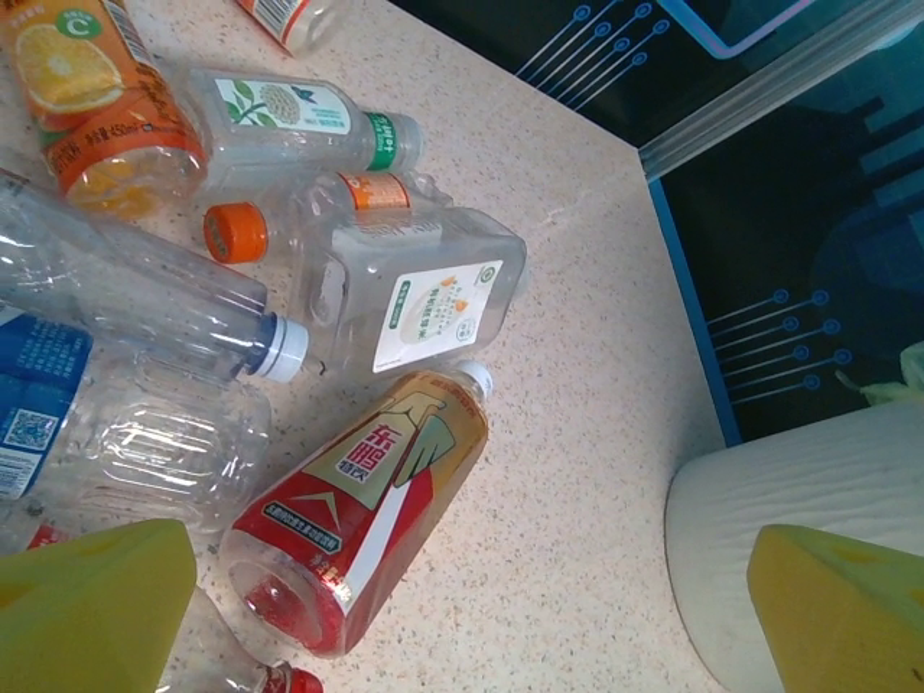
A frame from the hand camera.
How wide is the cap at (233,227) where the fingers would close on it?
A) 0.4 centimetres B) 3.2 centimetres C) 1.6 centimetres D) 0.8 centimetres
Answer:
B) 3.2 centimetres
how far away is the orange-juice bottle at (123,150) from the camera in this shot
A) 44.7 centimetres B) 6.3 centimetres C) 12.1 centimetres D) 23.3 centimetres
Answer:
D) 23.3 centimetres
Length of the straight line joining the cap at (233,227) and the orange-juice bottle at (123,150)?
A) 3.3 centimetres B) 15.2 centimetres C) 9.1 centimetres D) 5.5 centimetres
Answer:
D) 5.5 centimetres
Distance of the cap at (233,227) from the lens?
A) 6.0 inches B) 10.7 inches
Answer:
B) 10.7 inches
